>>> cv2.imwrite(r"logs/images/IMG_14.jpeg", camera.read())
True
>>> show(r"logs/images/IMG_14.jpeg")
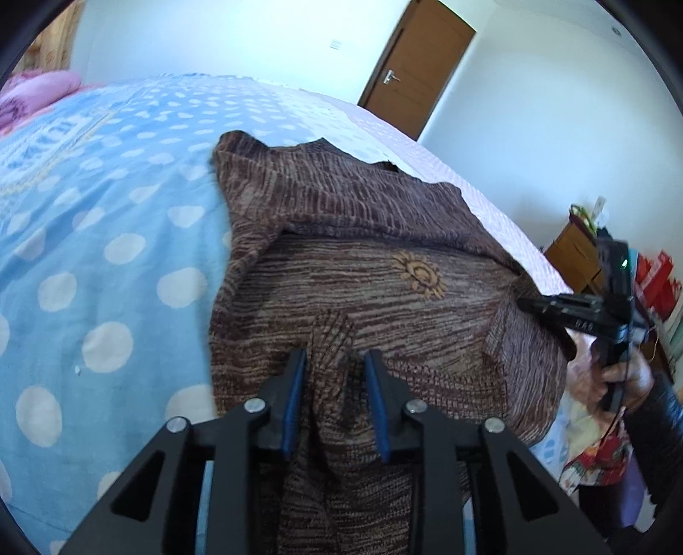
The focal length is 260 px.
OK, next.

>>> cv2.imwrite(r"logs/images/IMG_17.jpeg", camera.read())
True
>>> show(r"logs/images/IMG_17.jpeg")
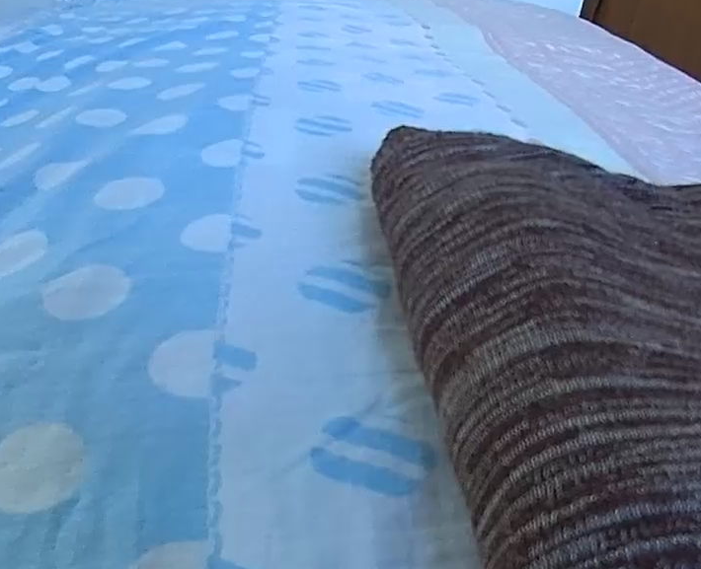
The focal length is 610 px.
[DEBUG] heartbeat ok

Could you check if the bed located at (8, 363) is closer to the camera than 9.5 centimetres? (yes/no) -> No.
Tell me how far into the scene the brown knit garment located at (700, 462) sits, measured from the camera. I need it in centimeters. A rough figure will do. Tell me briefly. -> 10 centimetres, roughly.
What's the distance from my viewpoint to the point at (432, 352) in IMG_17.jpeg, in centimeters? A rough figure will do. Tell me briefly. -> Roughly 14 centimetres from the viewpoint.
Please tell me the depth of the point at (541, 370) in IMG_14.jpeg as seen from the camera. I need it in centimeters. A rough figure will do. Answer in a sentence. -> Its depth is about 19 centimetres.
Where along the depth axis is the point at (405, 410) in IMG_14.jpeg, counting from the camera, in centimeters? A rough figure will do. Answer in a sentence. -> That's 8 centimetres.
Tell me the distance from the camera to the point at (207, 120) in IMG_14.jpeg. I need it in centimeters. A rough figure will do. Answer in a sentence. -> It's roughly 32 centimetres from the lens.
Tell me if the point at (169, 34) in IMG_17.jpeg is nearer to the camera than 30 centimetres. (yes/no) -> No.
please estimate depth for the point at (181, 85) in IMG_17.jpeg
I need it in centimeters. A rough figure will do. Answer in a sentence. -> The point at (181, 85) in IMG_17.jpeg sits about 39 centimetres away.
